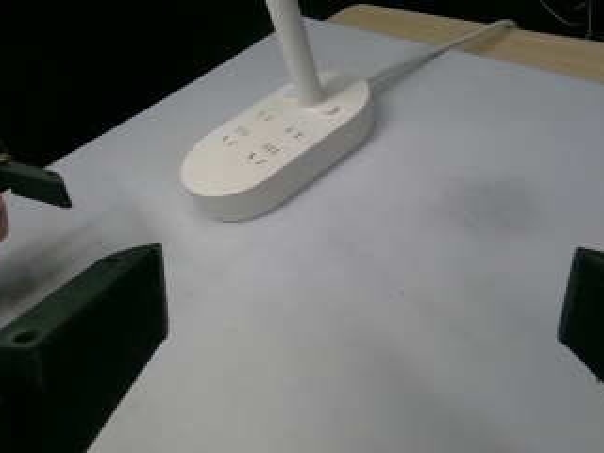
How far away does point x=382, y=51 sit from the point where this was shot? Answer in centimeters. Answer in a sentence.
Seen from the camera, point x=382, y=51 lies at a depth of 44.4 centimeters.

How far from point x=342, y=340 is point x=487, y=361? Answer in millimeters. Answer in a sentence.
As the crow flies, point x=487, y=361 to point x=342, y=340 is 77 millimeters.

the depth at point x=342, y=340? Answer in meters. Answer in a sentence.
Point x=342, y=340 sits 0.233 meters from the camera.

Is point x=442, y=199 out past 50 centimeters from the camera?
no

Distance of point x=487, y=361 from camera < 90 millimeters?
no

